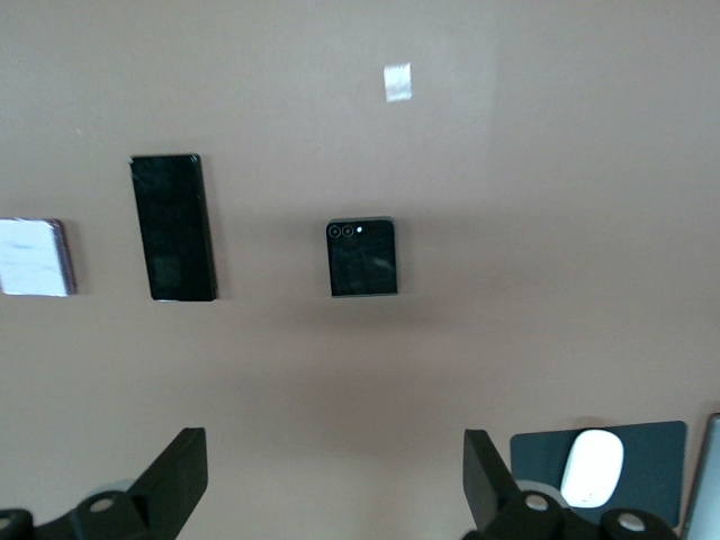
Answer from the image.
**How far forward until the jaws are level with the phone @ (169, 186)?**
0.300 meters in the pointing direction.

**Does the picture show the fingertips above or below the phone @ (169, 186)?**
The fingertips appear below the phone @ (169, 186) in the picture.

